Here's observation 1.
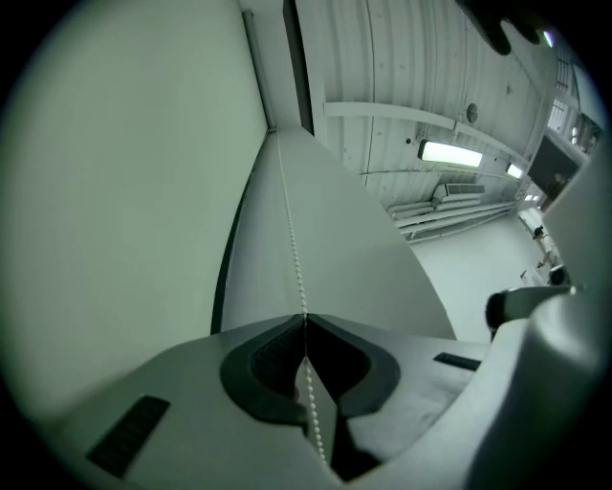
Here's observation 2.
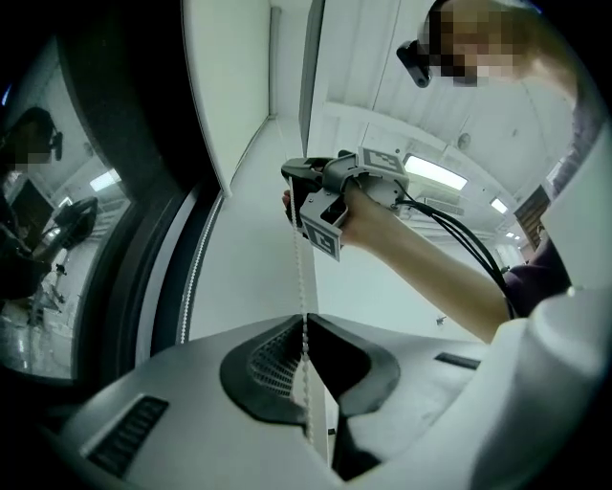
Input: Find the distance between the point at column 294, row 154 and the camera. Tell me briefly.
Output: Around 0.51 metres.
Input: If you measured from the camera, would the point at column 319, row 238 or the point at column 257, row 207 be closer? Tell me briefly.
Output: The point at column 319, row 238, I think.
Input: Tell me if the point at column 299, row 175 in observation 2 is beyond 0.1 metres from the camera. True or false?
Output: True
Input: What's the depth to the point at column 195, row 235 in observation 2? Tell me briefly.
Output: Looks like 0.25 metres.
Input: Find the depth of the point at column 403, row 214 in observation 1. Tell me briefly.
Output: 1.74 metres or so.
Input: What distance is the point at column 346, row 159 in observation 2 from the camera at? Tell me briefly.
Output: Maybe 0.15 metres.
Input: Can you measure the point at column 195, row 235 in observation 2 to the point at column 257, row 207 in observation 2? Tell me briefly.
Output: ~0.16 metres
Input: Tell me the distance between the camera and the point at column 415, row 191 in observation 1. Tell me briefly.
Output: Looks like 1.70 metres.
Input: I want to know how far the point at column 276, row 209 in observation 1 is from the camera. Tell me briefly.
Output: It's 0.26 metres away.
